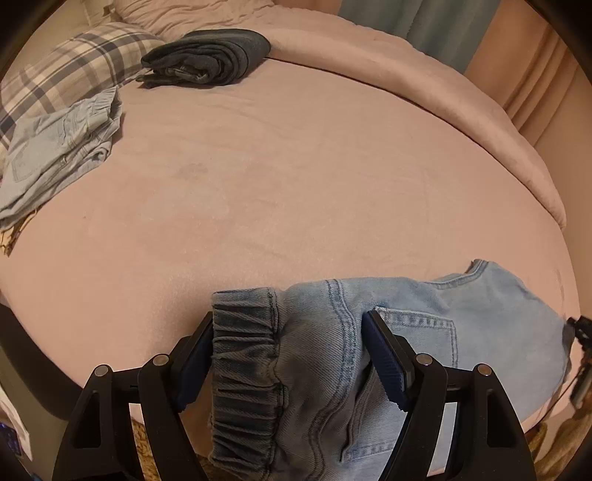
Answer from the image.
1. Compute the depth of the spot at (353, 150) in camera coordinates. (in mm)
268 mm.
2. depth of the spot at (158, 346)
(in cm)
14.1 cm.
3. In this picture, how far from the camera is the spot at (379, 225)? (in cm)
22.1 cm.
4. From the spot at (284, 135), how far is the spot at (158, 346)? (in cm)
26.7 cm.
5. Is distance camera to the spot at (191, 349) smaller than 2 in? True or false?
False.
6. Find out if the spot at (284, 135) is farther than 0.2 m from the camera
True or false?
True.
